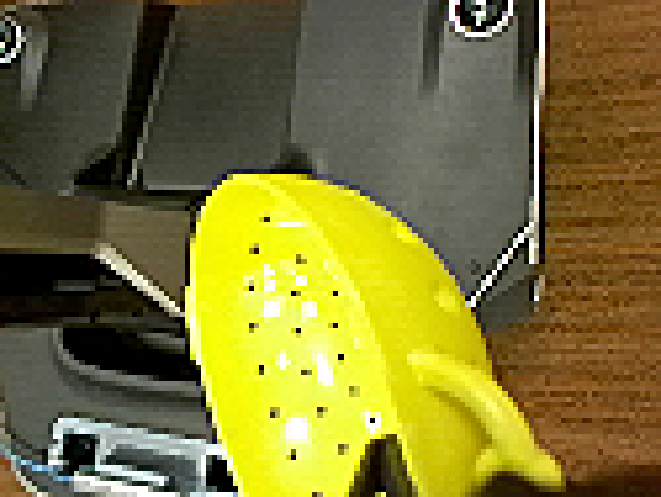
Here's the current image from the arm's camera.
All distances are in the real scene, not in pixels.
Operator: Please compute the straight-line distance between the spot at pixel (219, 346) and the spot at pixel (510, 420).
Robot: 136 mm
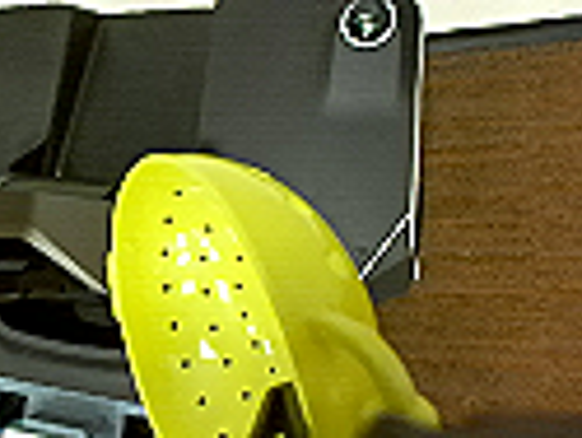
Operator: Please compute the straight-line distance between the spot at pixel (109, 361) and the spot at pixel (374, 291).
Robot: 277 mm
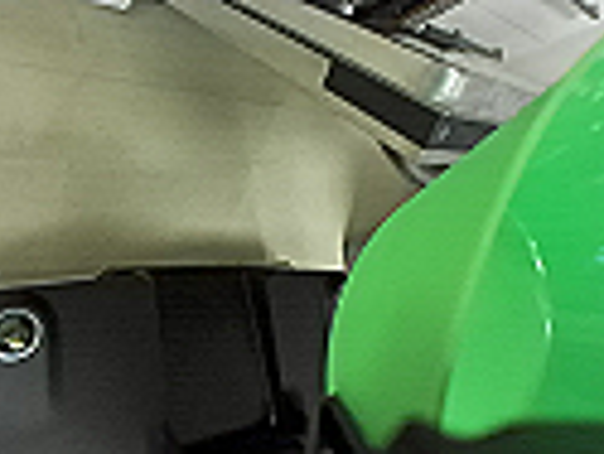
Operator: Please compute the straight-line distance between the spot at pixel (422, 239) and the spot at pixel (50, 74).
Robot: 881 mm
